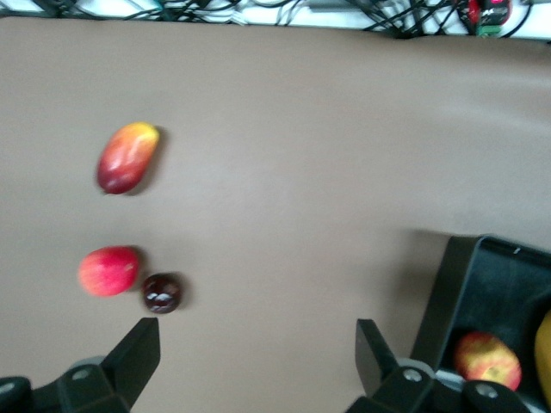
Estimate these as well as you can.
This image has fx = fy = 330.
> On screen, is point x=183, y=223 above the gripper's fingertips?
Yes.
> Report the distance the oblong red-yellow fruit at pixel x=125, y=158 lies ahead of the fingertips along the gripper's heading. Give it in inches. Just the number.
12.8
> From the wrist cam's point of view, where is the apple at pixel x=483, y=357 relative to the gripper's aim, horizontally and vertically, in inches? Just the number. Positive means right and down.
(+10.4, +5.6)
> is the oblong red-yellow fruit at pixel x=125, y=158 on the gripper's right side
No.
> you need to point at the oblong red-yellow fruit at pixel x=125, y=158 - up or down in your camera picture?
up
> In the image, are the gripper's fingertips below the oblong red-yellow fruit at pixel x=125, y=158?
Yes.
